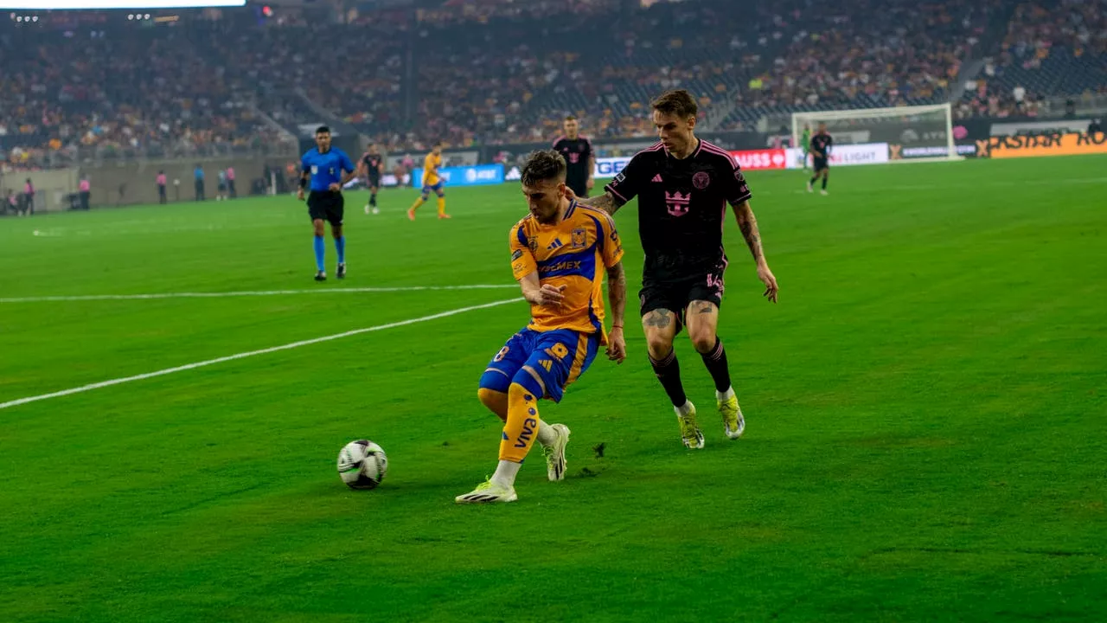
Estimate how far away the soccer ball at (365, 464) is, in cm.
803.1
